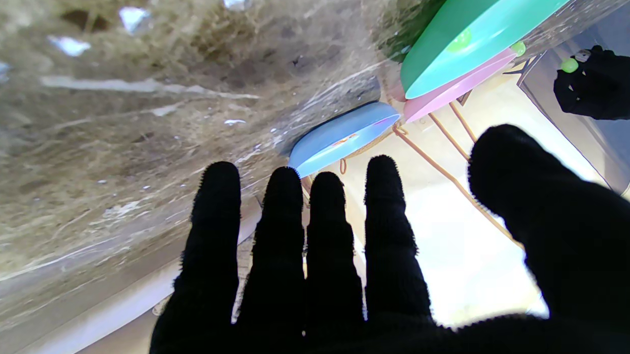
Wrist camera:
**How far apart, point to point, are the green candy at pixel (569, 65) and point (88, 301), in cm? A rough figure will do.**
82

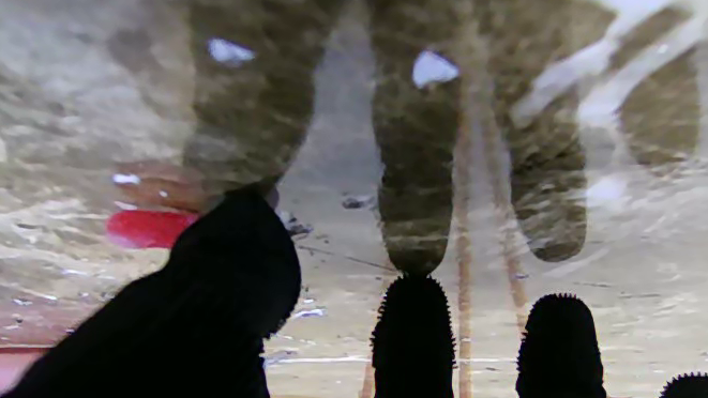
**How far apart, point to point, are point (62, 0) and the red candy at pixel (145, 227), in cm? A rough figure will do.**
7

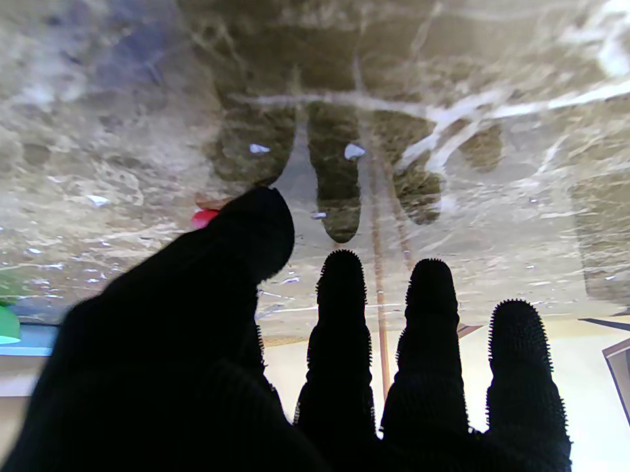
**How far apart, point to point, are point (297, 349) and point (461, 137), in cm? A rough figure will do.**
57

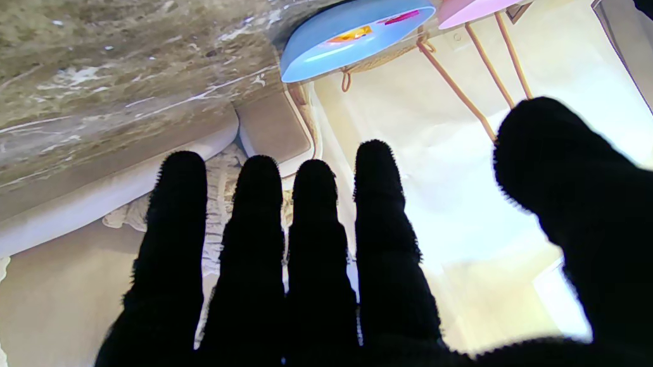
**How far apart, point to point, are point (180, 78) and point (263, 9), in cm? A rough figure will do.**
11

